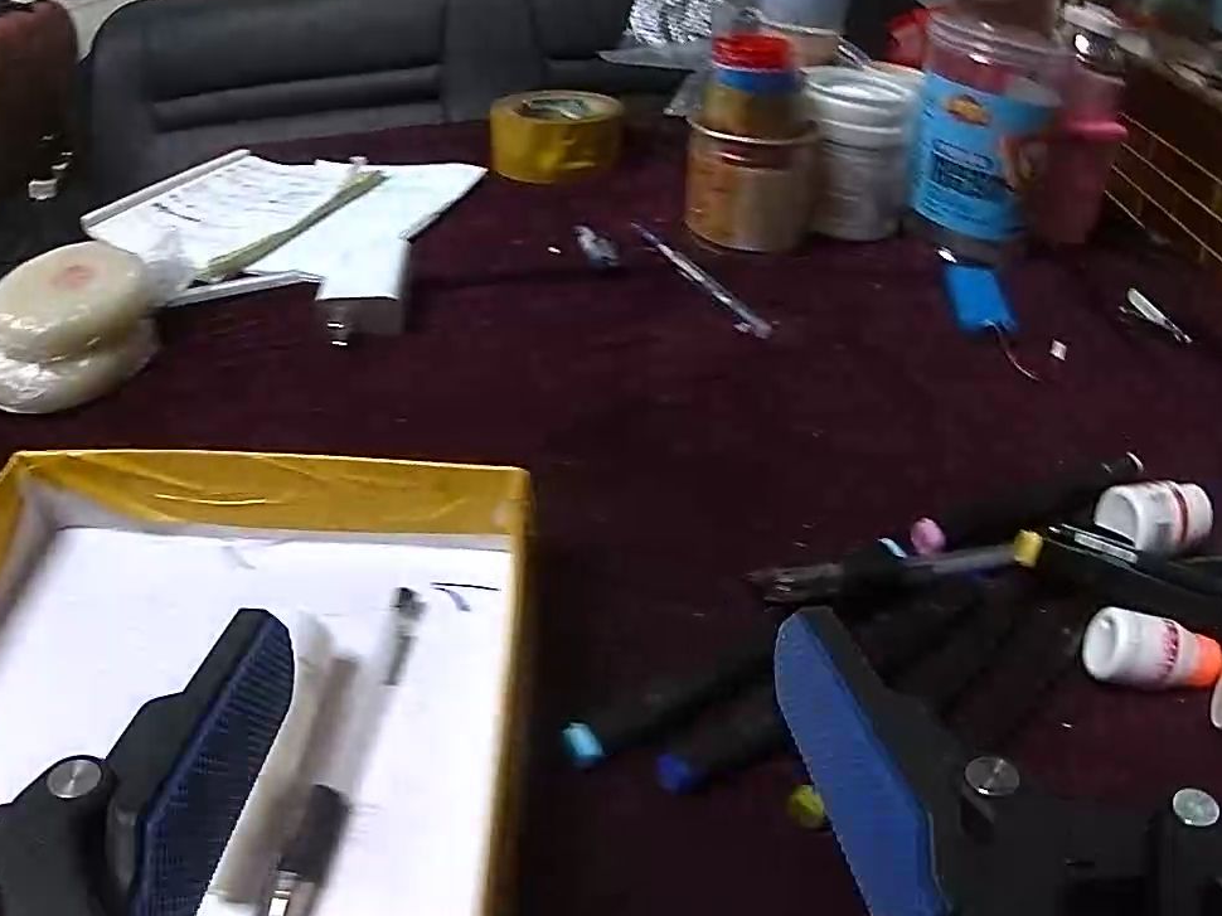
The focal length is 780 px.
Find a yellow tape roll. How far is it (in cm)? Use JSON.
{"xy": [546, 134], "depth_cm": 57.1}
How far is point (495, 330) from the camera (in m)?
0.424
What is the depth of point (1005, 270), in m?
0.459
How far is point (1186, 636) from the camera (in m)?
0.206
